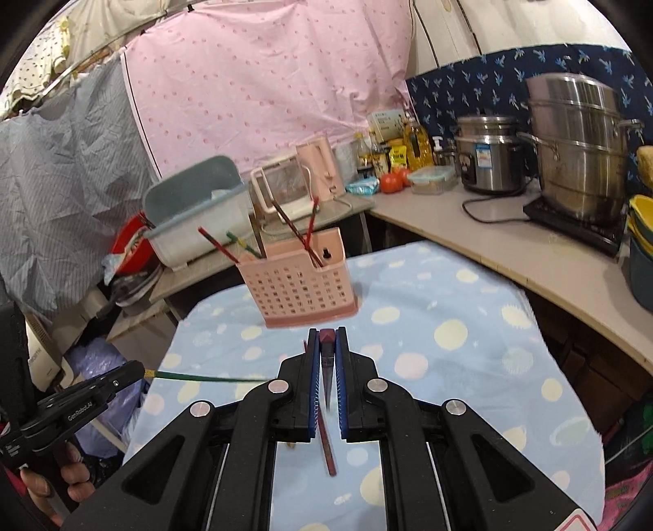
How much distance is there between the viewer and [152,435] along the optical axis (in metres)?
0.288

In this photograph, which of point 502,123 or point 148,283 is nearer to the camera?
point 502,123

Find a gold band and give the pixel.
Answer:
(150,373)

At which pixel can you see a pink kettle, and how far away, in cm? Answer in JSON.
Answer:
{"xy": [320, 166], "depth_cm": 88.3}

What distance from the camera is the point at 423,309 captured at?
0.401m

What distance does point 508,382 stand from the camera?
23.9 centimetres

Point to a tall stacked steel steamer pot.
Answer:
(580, 143)

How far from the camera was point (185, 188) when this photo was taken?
84.7 centimetres

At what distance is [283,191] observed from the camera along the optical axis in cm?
97.7

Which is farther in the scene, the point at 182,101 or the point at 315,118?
the point at 315,118

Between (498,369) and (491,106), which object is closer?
(498,369)

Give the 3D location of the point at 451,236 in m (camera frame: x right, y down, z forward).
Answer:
(0.281, -0.087, 0.526)

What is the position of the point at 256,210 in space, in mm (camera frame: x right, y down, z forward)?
(-268, -238, 891)

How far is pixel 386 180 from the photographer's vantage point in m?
0.901

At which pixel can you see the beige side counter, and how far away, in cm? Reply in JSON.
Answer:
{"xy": [510, 241], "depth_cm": 44.0}

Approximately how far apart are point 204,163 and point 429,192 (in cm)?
80.8

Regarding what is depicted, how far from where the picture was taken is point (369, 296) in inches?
18.99

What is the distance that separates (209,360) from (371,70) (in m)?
1.326

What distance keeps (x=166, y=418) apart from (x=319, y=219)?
0.677 metres

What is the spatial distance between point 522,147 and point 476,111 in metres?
0.381

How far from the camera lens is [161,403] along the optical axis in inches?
13.81
